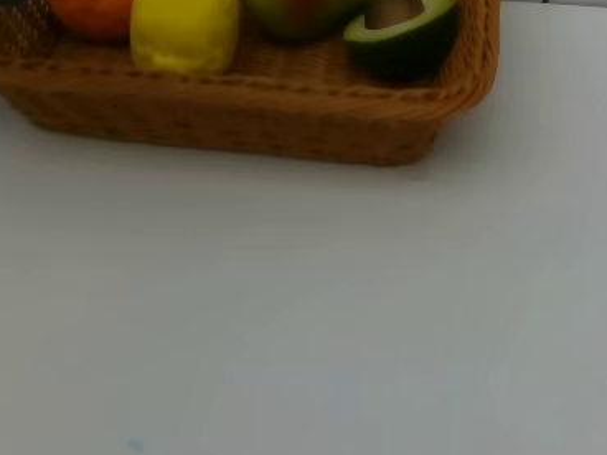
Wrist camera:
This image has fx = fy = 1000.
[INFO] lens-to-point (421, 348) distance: 0.48 m.
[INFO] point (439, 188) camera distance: 0.55 m.
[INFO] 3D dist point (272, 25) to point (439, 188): 0.15 m.
